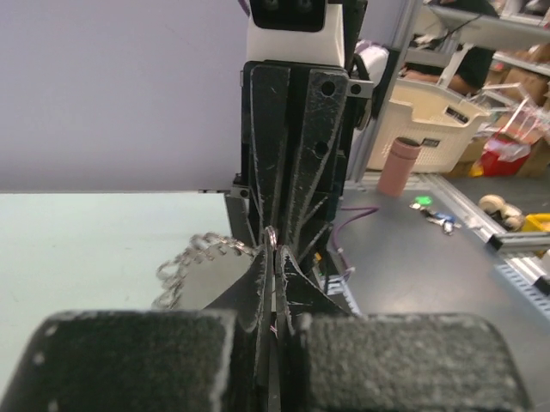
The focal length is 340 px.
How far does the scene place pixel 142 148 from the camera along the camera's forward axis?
0.70 m

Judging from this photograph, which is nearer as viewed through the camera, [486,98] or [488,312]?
[488,312]

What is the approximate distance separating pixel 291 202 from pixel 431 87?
1124 millimetres

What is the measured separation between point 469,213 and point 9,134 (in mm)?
1002

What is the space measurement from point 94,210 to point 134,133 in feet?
0.58

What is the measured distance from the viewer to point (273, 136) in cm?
19.0

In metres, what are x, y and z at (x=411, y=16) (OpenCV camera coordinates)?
(0.264, -0.381, 0.659)

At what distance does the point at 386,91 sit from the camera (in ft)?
1.81

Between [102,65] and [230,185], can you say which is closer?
[102,65]

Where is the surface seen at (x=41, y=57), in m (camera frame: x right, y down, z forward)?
(-0.408, -0.260, 0.573)

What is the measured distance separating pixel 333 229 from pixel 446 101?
73.1 centimetres

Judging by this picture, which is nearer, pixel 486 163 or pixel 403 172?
pixel 403 172

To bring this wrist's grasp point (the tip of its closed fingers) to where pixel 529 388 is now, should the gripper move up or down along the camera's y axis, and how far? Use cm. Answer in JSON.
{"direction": "down", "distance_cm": 22.1}

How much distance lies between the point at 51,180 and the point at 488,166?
3179mm

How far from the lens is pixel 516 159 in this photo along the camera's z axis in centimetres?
292.0

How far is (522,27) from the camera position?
770mm

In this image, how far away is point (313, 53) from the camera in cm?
19.7

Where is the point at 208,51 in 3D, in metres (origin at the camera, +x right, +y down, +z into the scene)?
(-0.131, -0.297, 0.629)

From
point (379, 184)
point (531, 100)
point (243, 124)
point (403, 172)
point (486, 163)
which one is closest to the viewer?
point (243, 124)

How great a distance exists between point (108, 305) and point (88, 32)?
458 mm

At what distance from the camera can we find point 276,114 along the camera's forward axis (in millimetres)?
190

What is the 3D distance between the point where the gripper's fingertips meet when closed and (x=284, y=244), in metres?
0.03

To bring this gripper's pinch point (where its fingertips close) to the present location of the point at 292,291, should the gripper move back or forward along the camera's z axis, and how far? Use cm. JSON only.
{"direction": "back", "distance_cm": 5.8}

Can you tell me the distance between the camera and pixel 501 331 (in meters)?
0.51

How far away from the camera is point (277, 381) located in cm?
6.3

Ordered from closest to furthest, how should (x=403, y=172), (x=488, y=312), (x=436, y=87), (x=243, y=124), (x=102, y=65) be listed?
1. (x=243, y=124)
2. (x=488, y=312)
3. (x=102, y=65)
4. (x=403, y=172)
5. (x=436, y=87)

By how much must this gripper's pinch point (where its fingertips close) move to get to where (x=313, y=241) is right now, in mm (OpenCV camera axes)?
(25, 4, 73)
